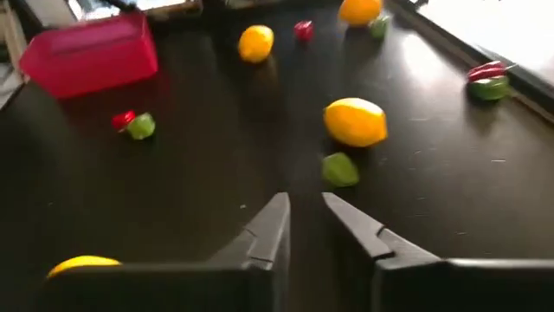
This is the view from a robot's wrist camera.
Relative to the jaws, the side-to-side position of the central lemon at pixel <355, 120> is seven centimetres right.
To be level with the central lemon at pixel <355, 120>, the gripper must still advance twenty centimetres.
